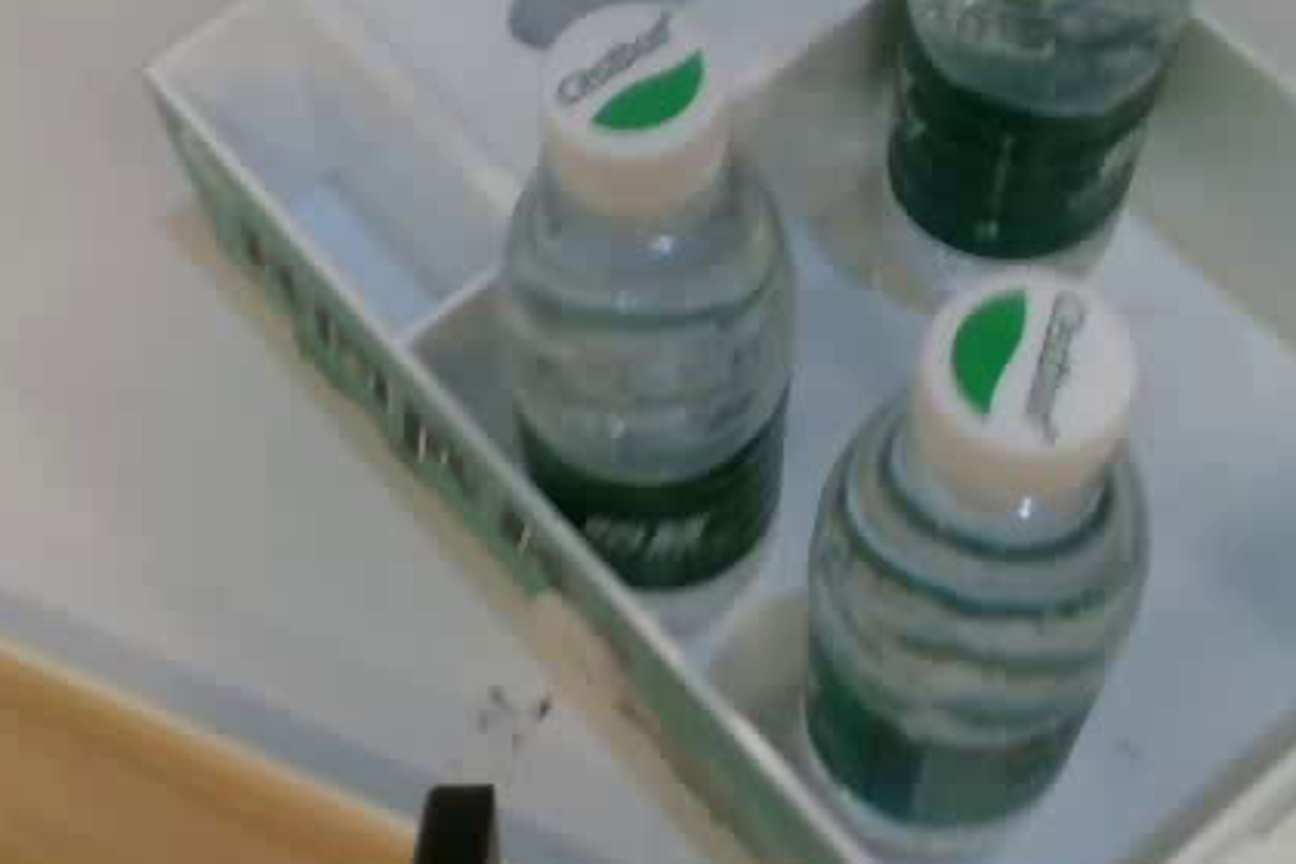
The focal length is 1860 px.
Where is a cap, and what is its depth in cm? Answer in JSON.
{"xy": [634, 97], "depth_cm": 30.4}
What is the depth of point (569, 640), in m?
0.463
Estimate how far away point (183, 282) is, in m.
0.532
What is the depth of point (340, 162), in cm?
51.7
